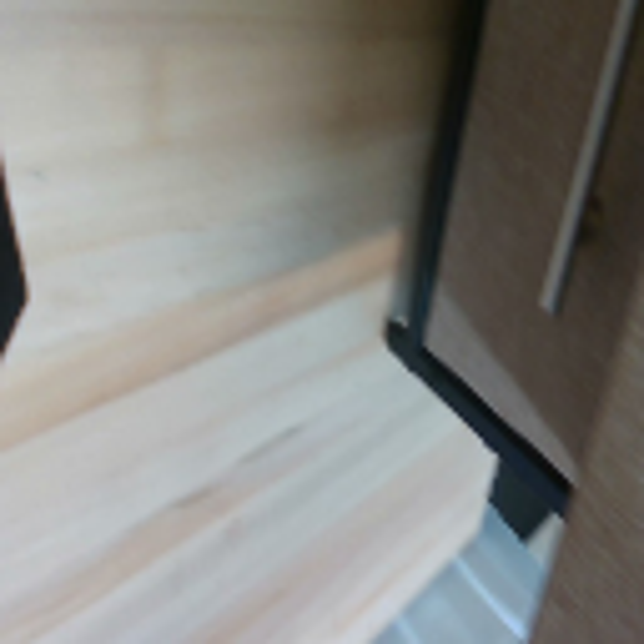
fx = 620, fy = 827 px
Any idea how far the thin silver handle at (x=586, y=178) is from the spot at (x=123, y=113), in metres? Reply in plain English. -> The distance from the thin silver handle at (x=586, y=178) to the spot at (x=123, y=113) is 0.273 m.
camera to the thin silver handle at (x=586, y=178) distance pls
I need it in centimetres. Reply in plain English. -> Along the camera's viewing axis, the thin silver handle at (x=586, y=178) is 38.7 cm out.
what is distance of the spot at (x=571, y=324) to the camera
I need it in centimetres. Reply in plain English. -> The spot at (x=571, y=324) has a depth from the camera of 42.9 cm.
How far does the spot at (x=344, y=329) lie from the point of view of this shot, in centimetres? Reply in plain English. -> Looking through the camera, the spot at (x=344, y=329) is about 48.9 cm away.
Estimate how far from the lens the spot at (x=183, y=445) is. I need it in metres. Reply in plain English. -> The range from the camera to the spot at (x=183, y=445) is 0.405 m.
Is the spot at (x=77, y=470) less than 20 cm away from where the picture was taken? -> No.
